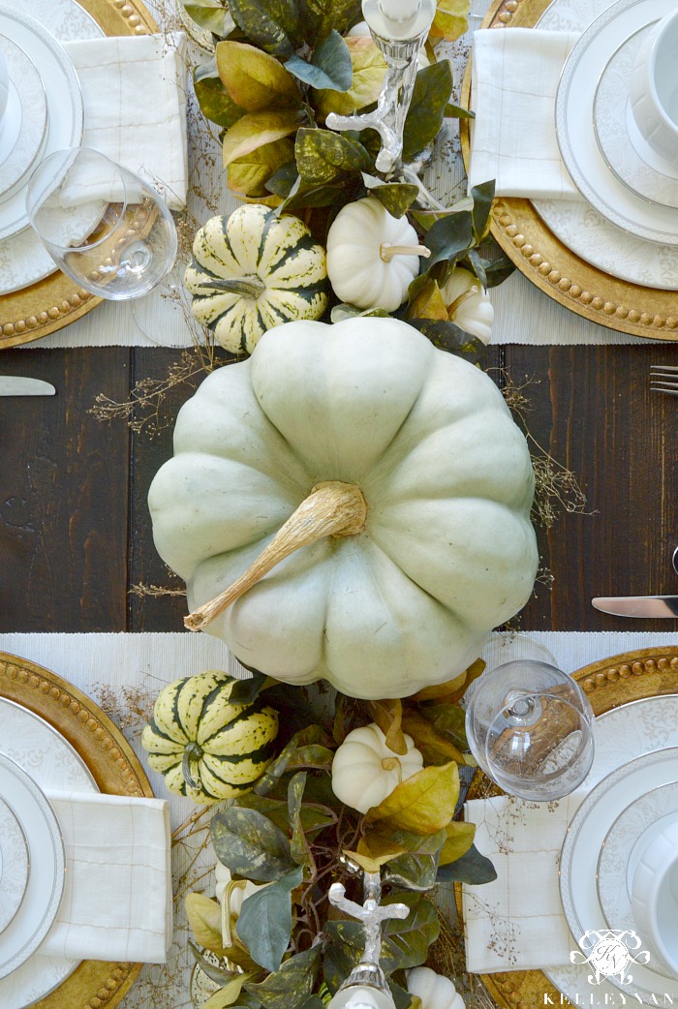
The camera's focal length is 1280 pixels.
> Could you tell me whether the green striped squash at (255, 275) would fit into a gap 0.2 metres wide?
yep
> How big is the pumpkin stem at (291, 536) along its longest side, in meters? Round it. Tell me briefly.
I'd guess 0.14 metres.
> check: width of the clear wine glass at (101, 224) < 0.07 metres?
nope
